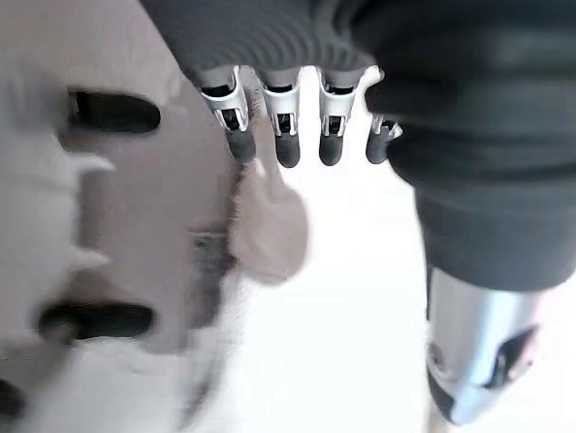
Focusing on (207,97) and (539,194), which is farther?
(207,97)

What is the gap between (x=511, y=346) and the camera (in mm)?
93

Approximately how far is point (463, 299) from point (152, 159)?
1.846 feet

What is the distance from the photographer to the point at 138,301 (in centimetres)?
55.3

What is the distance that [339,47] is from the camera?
0.071 m

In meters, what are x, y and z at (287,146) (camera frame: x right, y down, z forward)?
(0.000, -0.040, 0.177)

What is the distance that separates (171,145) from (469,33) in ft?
1.874

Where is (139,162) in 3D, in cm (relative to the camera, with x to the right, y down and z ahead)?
(-26.2, -9.4, 55.1)

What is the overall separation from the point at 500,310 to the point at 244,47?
0.320 feet

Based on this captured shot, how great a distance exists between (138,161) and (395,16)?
1.884 feet

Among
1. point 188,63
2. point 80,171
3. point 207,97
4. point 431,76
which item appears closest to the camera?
point 431,76

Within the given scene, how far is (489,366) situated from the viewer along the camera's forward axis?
0.099 metres

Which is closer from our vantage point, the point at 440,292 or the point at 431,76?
the point at 431,76

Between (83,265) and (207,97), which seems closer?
(207,97)

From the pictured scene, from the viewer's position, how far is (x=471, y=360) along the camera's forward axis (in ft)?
0.331

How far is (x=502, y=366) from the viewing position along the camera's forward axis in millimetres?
98

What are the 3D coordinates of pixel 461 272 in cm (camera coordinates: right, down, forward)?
(4.6, 1.5, 8.0)

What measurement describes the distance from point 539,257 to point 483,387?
68 mm

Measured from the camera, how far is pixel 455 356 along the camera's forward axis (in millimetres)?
105

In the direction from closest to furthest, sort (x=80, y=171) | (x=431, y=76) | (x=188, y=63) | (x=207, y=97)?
(x=431, y=76) → (x=188, y=63) → (x=207, y=97) → (x=80, y=171)

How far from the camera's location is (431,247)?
8.2 cm

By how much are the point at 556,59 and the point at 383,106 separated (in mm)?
29

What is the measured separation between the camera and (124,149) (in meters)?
0.552
